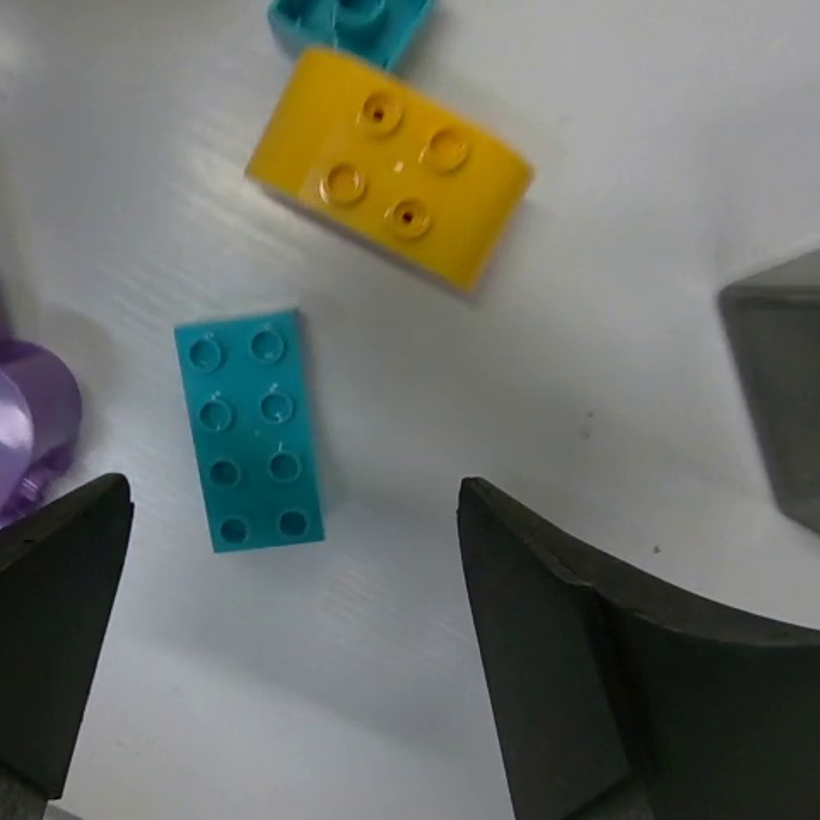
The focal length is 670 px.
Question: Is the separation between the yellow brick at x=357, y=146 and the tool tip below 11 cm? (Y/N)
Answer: Y

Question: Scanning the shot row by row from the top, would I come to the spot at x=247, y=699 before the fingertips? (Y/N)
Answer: N

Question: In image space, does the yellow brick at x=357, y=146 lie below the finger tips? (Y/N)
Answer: N

